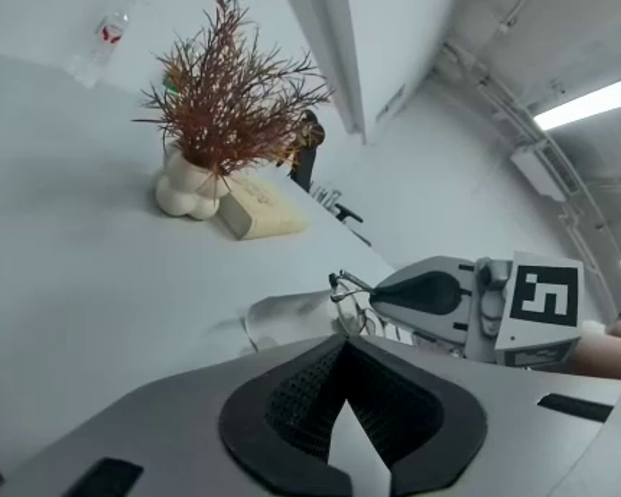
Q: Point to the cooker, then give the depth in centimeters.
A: I can't find the cooker in this picture.
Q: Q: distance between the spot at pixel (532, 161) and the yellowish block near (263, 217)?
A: It's about 372.0 cm.
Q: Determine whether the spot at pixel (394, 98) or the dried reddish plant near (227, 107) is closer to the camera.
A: Closer: the dried reddish plant near (227, 107)
